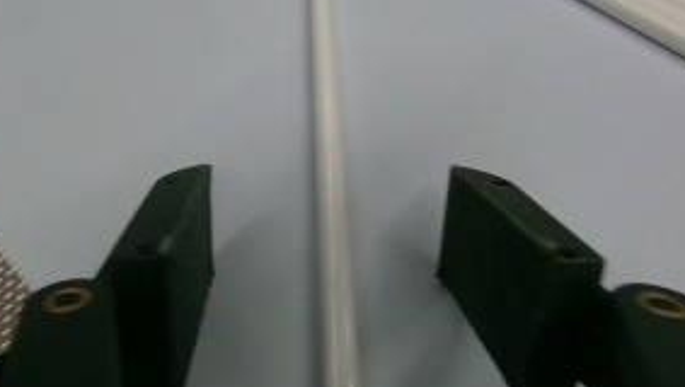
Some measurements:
- The spot at column 395, row 156 is how far from the camera?
- About 127mm from the camera.
- Give me the range from the camera to the spot at column 56, row 243.
- Depth: 108mm.
- What distance is the spot at column 548, row 160 from the camera at?
- Approximately 131mm.
- depth from camera for the spot at column 487, row 308
- Close to 83mm.
- Relative to the camera, is the spot at column 73, row 327 nearer than the spot at column 30, row 204? Write 1 for yes and 0 for no.
- 1
- How much distance separates the camera from the spot at column 470, row 15?
- 153mm or so.
- If you stretched a string from the spot at column 548, row 160 straight to the spot at column 487, row 308, how long would it be?
- Just about 60mm.
